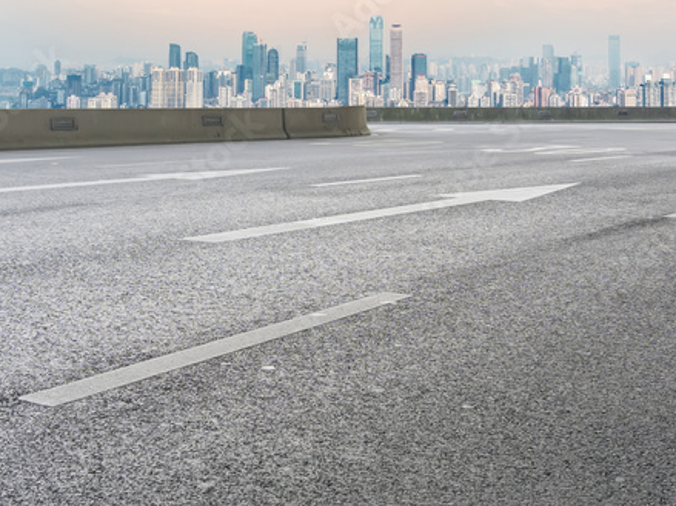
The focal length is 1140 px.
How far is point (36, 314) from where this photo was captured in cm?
509

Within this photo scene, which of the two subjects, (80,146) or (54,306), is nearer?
(54,306)

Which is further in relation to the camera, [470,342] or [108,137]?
[108,137]

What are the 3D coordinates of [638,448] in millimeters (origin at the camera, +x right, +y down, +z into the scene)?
(883, 574, 3406)

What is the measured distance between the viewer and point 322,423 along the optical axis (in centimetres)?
359

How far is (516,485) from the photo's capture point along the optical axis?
3.08 metres

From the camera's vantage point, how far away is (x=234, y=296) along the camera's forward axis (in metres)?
5.58

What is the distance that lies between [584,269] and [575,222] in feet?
7.37

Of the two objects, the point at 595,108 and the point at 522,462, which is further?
the point at 595,108

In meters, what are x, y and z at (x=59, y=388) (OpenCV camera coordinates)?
(-0.95, 0.46, 3.90)

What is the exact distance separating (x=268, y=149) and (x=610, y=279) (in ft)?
44.5

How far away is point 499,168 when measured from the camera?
1444 cm

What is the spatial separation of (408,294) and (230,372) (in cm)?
175

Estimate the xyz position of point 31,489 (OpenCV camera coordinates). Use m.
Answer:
(-0.79, 0.61, 2.95)

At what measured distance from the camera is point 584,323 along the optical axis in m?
5.14

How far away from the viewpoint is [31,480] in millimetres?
3018

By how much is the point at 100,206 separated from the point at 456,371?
19.0 feet

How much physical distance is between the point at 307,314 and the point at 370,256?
1.77 m

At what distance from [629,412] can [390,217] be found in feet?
16.8

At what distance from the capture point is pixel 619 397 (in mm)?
3957

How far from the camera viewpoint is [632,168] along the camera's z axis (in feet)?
47.6

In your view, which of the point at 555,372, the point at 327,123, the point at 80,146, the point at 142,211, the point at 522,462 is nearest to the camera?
the point at 522,462

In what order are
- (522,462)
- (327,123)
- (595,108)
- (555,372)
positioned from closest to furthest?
(522,462)
(555,372)
(327,123)
(595,108)
